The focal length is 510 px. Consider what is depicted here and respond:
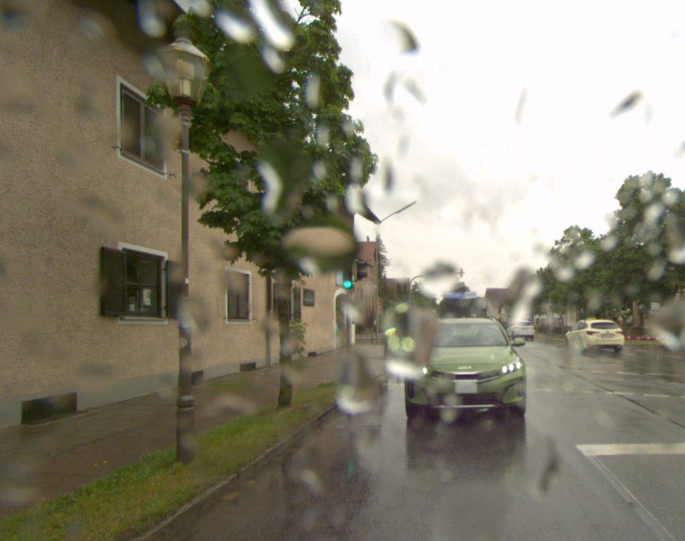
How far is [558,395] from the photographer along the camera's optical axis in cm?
963

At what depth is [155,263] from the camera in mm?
11036

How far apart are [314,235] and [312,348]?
1252 centimetres

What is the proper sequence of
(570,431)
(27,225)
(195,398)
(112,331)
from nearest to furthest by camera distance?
1. (570,431)
2. (27,225)
3. (112,331)
4. (195,398)

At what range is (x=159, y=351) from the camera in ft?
35.7

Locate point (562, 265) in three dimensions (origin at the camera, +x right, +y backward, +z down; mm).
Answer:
(31553, -67419, -933)

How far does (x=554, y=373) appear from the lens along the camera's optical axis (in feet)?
43.0

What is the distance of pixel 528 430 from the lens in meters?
6.75

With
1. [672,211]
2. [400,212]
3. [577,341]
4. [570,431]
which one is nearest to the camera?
[570,431]

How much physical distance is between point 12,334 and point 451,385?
593 cm

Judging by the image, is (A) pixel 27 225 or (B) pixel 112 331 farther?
(B) pixel 112 331

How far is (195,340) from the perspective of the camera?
12.1 m

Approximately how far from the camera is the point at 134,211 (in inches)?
413

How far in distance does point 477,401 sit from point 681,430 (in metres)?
2.96

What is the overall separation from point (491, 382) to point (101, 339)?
6533 millimetres

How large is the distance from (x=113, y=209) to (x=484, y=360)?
271 inches

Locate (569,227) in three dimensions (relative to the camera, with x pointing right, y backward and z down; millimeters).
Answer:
(32286, -67220, -6333)

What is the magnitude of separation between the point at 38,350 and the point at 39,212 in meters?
1.96

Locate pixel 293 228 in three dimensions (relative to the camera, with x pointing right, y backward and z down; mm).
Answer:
(-533, -7181, -535)

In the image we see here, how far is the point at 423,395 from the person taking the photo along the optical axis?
6761 millimetres

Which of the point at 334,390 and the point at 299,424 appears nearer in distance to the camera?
the point at 299,424

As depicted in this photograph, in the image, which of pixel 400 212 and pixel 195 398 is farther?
pixel 400 212

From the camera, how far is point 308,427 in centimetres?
744
